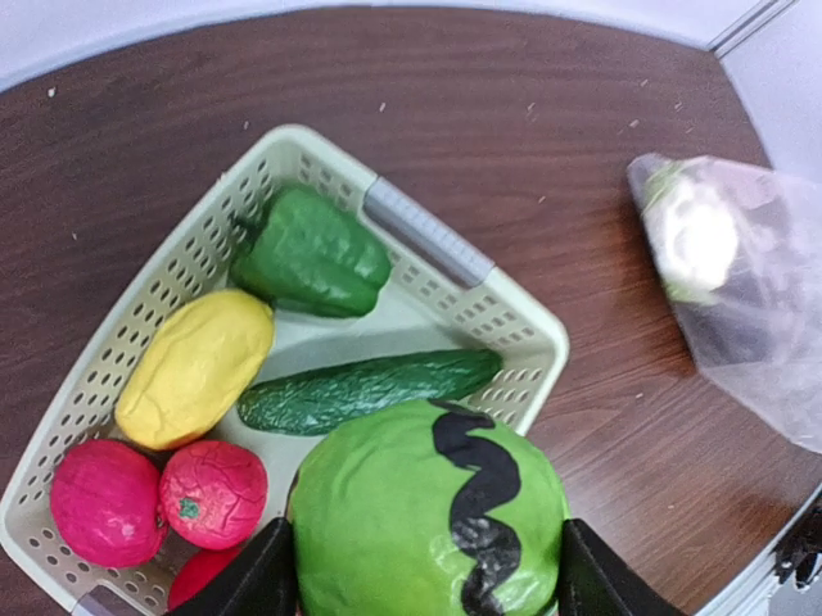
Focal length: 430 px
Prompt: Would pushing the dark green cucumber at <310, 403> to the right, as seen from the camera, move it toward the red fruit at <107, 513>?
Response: no

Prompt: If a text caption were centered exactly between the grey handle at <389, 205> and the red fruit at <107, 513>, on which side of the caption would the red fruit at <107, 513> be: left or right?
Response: left

